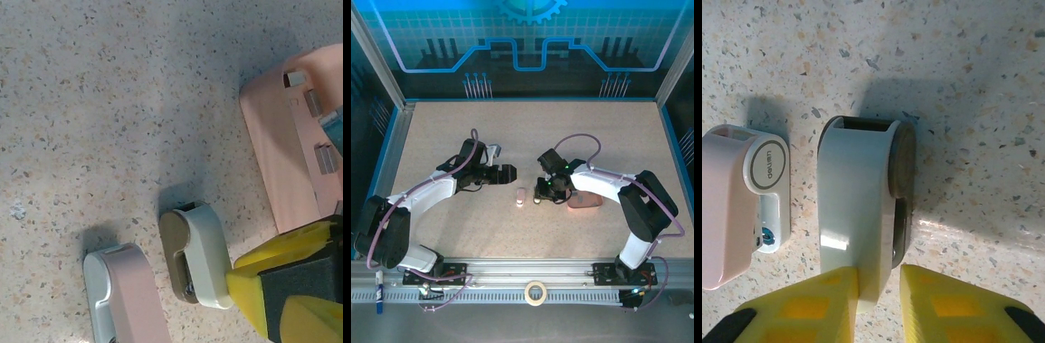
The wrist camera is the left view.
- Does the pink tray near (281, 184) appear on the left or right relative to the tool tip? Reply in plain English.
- The side of the gripper that the pink tray near (281, 184) is on is the right.
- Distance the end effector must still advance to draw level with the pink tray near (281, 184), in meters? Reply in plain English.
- The along-axis distance from the fingertips to the pink tray near (281, 184) works out to 0.179 meters.
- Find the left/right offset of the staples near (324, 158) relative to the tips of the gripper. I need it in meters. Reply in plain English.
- Centering the tool tip on the staples near (324, 158) calls for a sideways translation of 0.184 meters right.
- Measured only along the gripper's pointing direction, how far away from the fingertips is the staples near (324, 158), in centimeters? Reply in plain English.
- Along the tool axis, the staples near (324, 158) sits beyond the tool tip by 24.7 centimeters.
